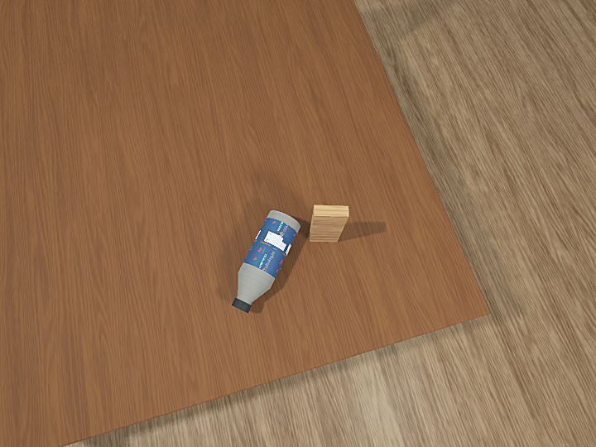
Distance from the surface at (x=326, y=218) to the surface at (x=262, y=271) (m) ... 0.137 m
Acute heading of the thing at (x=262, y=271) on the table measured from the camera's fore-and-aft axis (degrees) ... 22°
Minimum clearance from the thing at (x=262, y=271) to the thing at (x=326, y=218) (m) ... 0.017 m
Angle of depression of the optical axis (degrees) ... 72°
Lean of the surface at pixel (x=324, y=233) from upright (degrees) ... 0°
